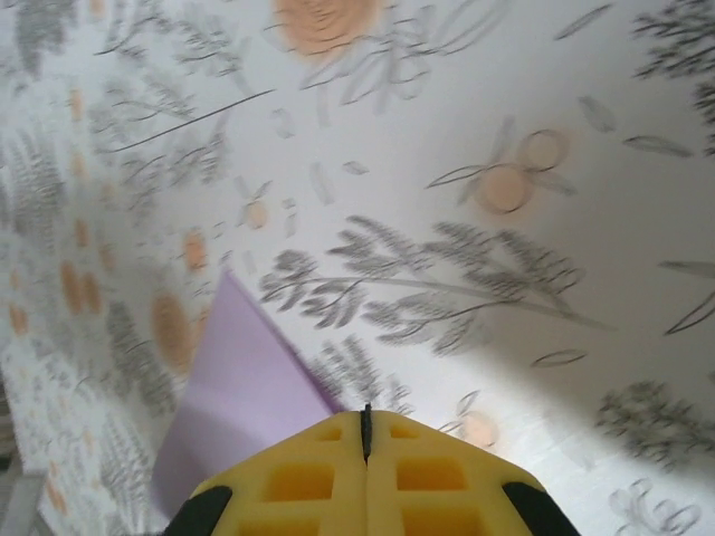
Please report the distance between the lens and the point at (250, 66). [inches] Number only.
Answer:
5.6
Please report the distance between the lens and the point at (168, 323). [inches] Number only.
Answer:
8.4
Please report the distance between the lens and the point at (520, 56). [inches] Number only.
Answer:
3.5
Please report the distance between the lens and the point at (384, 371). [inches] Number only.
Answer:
5.0
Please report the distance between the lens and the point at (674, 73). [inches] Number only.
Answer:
2.9
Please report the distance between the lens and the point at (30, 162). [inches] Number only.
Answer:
12.5
